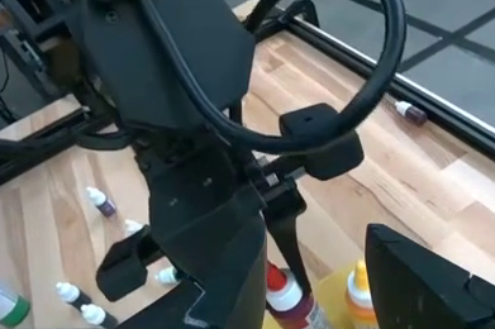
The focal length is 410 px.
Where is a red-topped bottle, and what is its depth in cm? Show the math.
Pixel: (296, 311)
Edges: (281, 325), (315, 299)
Size in pixels = sqrt((315 - 281)**2 + (325 - 299)**2) = 43 px
Physical size ~ 3.2 cm
Distance from the camera = focal length * physical size / size in pixels = 410 * 3.2 / 43 = 30.5 cm
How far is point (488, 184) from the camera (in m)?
0.445
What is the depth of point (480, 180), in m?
0.450
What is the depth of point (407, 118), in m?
0.538
